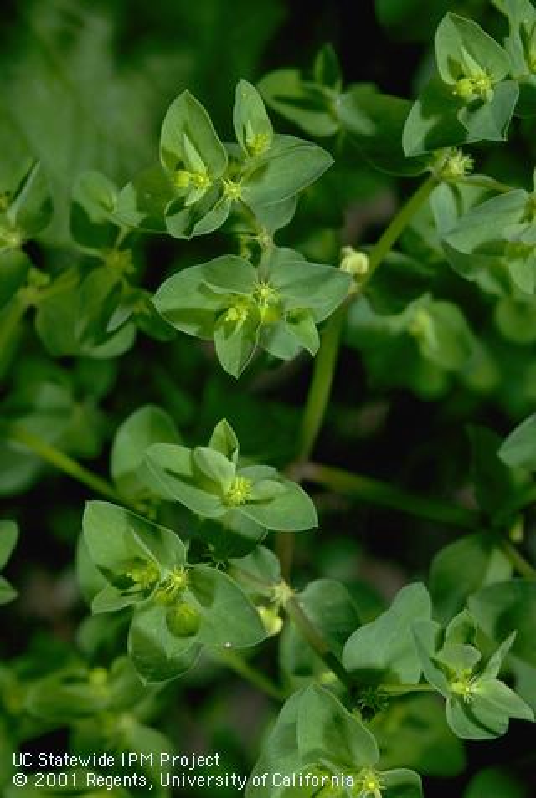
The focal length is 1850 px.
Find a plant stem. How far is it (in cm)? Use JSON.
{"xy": [334, 345], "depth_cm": 21.2}
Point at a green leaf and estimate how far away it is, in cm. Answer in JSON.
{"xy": [203, 293], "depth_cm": 19.0}
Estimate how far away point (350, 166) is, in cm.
22.4
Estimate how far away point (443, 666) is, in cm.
18.5
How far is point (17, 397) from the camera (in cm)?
23.5
